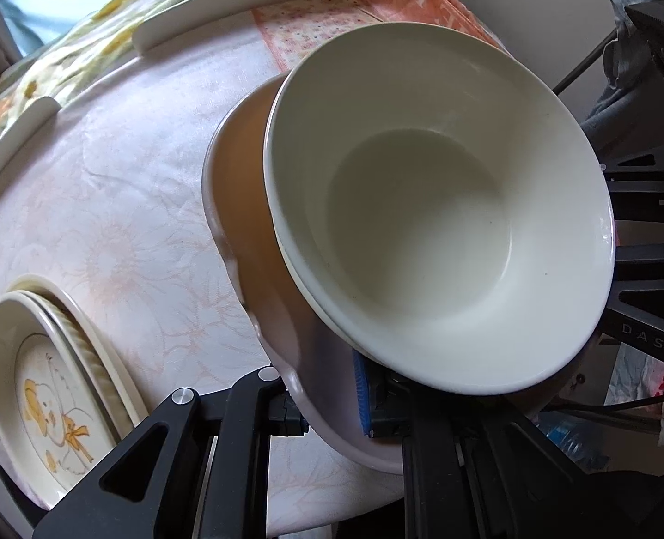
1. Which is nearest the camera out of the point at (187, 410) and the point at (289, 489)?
The point at (187, 410).
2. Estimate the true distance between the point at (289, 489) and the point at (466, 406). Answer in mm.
107mm.
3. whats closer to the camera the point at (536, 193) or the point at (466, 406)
The point at (466, 406).
